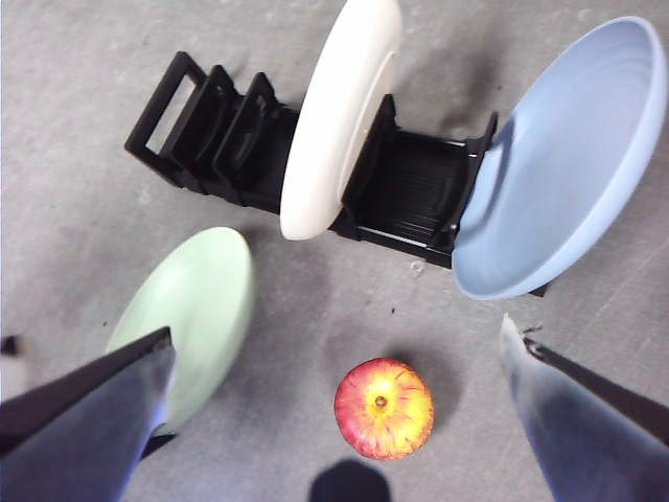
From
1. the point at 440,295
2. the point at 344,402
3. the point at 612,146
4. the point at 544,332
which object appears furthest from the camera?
the point at 440,295

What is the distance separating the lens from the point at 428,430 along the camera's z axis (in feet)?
1.07

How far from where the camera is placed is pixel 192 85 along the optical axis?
0.55m

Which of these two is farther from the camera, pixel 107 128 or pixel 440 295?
pixel 107 128

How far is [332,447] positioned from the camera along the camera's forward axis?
0.39 metres

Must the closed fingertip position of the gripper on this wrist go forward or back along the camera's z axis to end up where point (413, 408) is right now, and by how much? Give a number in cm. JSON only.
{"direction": "forward", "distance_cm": 18.8}

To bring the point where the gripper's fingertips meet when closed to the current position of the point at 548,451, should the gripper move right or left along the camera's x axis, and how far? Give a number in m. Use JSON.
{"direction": "right", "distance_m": 0.048}

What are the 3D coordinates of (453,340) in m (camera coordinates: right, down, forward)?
(0.091, 0.075, 0.391)

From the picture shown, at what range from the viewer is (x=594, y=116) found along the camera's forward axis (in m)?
0.30

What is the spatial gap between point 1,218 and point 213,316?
37.0cm

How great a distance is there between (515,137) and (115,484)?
384 millimetres

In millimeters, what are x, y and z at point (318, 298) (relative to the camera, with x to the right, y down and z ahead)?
(-23, 46, 435)

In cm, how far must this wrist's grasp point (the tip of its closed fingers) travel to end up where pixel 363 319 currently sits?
28.6

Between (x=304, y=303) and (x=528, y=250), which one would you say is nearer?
(x=528, y=250)

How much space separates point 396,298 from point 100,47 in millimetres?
541

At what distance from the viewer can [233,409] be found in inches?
16.59

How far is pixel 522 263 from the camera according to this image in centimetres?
30.7

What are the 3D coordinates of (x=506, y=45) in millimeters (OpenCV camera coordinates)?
(162, -202, 470)

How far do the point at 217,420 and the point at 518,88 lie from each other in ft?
1.36

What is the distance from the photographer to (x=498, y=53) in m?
0.47

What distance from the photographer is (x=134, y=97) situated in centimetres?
59.1

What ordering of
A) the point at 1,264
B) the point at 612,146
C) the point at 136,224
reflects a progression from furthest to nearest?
the point at 1,264 > the point at 136,224 > the point at 612,146

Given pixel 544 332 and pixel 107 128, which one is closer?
pixel 544 332

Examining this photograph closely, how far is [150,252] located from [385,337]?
0.27 m

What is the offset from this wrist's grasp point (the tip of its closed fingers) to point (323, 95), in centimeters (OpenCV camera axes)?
(-1.1, -11.7, 14.5)

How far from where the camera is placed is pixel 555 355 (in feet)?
0.38

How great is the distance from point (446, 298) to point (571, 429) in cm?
30.5
